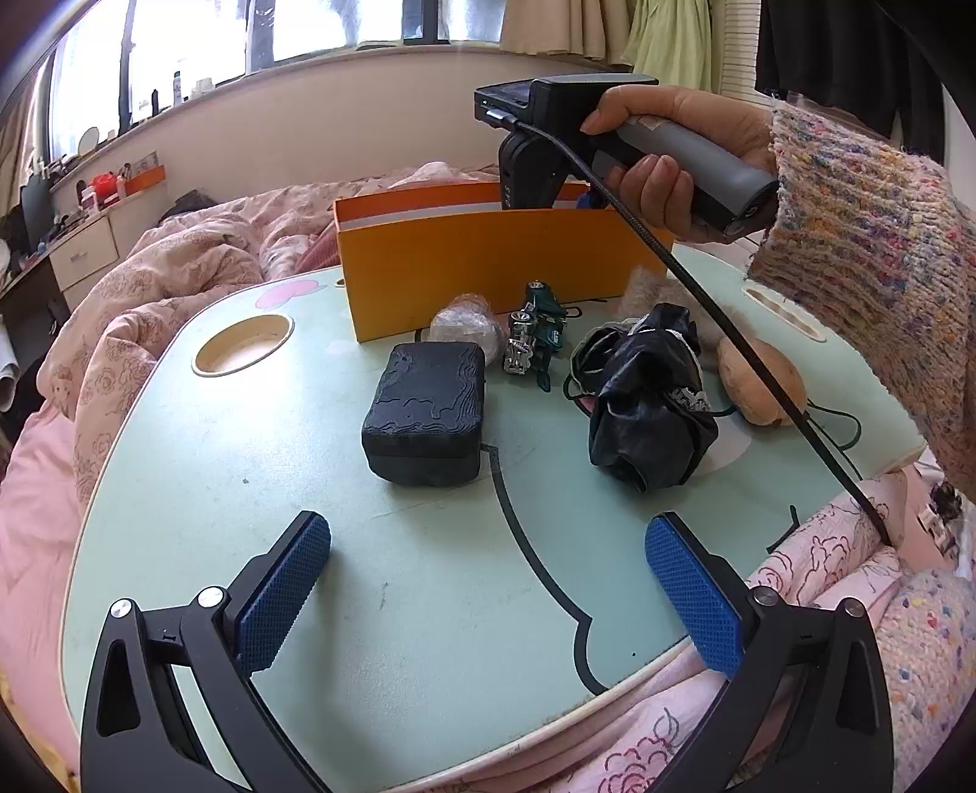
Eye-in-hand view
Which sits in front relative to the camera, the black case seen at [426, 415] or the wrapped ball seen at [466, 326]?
The black case
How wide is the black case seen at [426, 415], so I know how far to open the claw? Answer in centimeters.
4.0 cm
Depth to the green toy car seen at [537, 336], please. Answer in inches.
6.6 in
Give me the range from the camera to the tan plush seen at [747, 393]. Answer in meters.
0.155 m
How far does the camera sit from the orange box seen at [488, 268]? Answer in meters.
0.208 m
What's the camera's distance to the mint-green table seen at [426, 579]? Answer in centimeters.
11.3 cm
